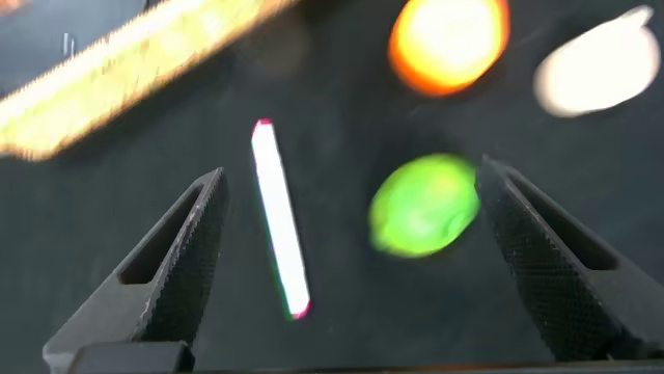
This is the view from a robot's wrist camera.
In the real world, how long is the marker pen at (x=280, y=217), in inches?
Estimated 6.5in.
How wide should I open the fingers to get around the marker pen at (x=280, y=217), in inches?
Somewhere near 0.9in.
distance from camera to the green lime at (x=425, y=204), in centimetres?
Depth: 21.6cm.
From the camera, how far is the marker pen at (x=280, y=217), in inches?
Maybe 10.6in.
